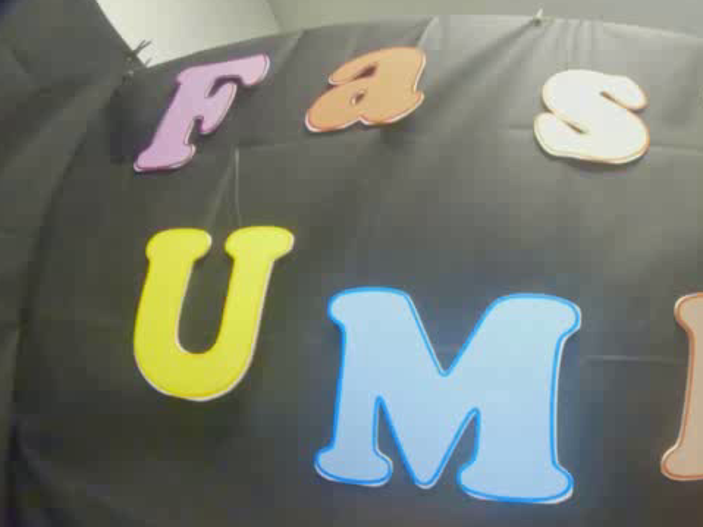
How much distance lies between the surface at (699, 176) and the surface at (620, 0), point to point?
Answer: ~761 mm
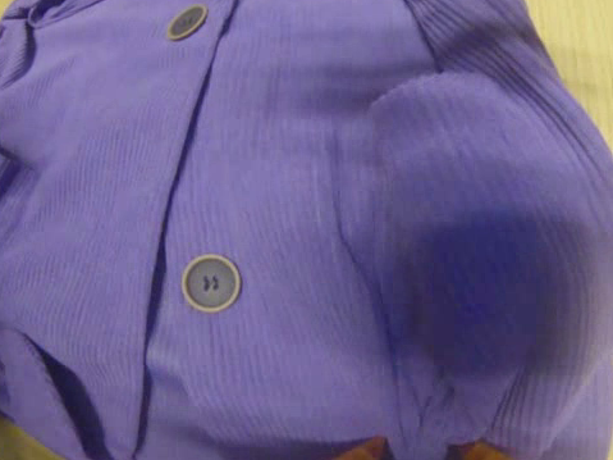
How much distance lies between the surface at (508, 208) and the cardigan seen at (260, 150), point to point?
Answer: ~80 mm
